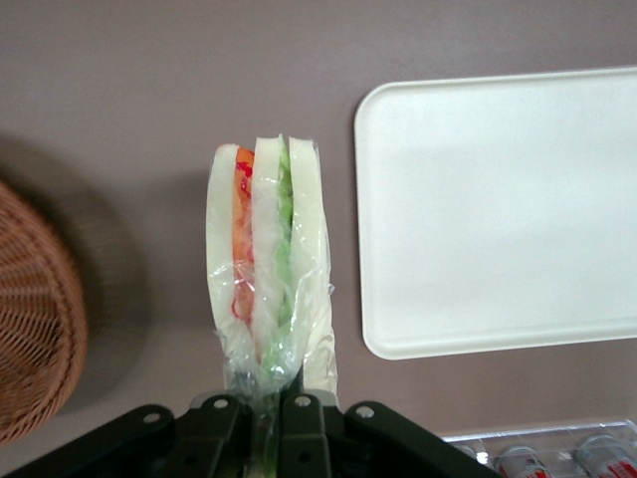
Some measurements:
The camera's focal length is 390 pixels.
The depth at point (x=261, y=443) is 12.1 centimetres.
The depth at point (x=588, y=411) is 44.5 centimetres.
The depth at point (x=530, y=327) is 40.6 centimetres.
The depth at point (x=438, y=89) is 33.1 centimetres.
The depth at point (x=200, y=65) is 31.9 centimetres.
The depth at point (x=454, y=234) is 37.1 centimetres.
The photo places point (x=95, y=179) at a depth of 34.1 centimetres.
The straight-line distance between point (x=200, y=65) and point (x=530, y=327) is 40.9 centimetres.
